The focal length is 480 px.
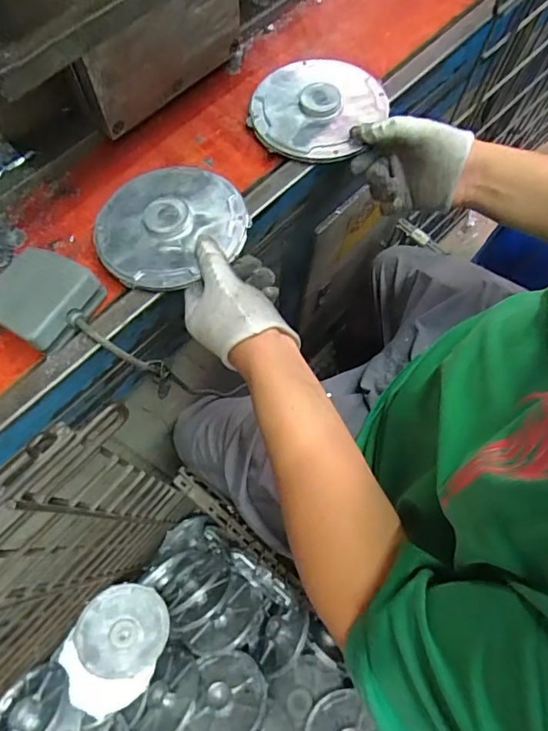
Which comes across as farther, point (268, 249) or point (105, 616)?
point (105, 616)

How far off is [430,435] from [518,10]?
1.788 feet

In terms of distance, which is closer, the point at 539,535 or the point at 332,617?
the point at 539,535

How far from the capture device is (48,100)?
49.5cm

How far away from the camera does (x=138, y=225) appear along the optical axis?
456 millimetres

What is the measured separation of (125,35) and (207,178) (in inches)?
5.12

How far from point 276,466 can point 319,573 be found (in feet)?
0.258

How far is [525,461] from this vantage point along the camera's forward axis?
0.262 metres

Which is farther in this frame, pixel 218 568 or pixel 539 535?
pixel 218 568

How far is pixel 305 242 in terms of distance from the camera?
0.615 metres

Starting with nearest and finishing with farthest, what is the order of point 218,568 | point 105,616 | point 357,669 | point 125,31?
point 357,669 → point 125,31 → point 105,616 → point 218,568

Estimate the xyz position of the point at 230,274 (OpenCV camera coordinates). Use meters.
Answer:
(-0.036, -0.075, 0.400)

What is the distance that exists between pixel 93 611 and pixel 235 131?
0.709 metres

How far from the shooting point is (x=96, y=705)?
73.6 cm

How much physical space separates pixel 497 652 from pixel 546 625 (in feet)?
0.092

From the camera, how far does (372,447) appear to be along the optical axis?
0.464m

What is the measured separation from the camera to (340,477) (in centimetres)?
36.4

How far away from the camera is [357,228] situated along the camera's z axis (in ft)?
2.463

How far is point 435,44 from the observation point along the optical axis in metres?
0.579

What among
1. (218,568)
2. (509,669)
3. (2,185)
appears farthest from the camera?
(218,568)

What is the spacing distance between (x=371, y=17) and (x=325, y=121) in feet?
0.718

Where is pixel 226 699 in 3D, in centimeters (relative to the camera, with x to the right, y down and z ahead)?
(-7.5, 52.7, 76.4)

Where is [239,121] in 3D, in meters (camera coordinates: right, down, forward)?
(-0.037, -0.265, 0.524)
